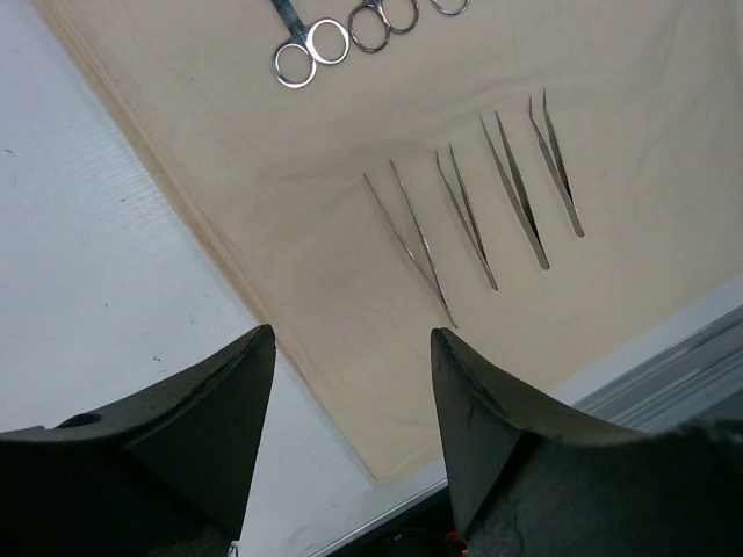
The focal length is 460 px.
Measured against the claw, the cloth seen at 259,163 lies left.
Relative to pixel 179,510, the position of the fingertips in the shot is higher.
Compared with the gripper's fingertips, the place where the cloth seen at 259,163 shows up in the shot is higher.
